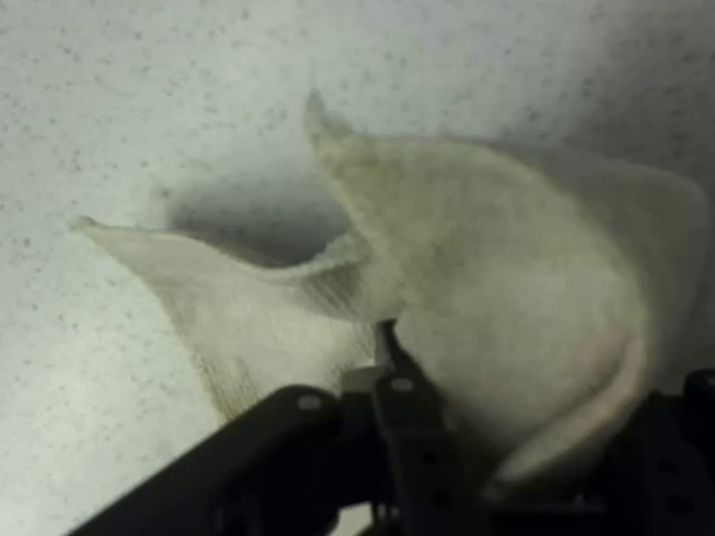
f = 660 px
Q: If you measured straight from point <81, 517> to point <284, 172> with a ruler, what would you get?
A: Straight line: 146 mm.
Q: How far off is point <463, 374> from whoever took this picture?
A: That's 136 mm.
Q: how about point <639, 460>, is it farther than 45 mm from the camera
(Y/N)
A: Y
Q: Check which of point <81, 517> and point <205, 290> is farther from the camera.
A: I think point <81, 517>.
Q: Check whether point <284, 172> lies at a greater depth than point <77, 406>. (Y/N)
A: N
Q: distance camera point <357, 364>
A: The depth is 179 mm.
